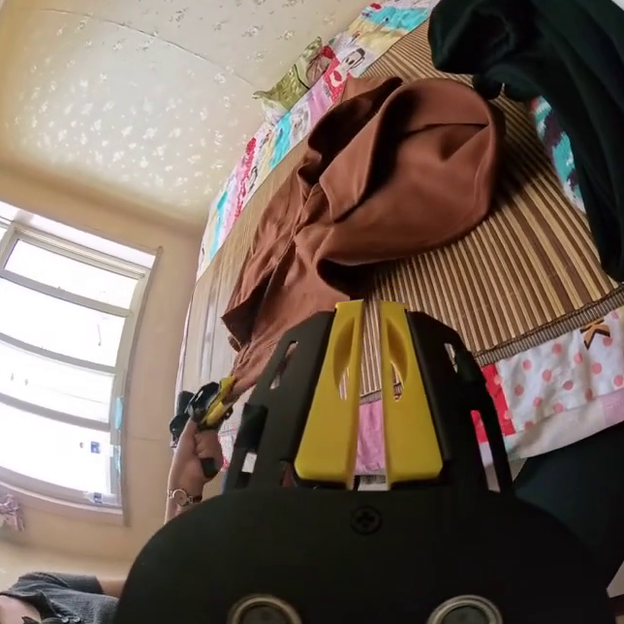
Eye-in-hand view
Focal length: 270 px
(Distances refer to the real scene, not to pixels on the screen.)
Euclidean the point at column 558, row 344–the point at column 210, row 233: 189.3 cm
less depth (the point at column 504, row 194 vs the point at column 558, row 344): The point at column 558, row 344
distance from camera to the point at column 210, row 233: 174.1 cm
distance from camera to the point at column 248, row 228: 101.4 cm
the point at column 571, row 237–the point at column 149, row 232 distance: 267.6 cm
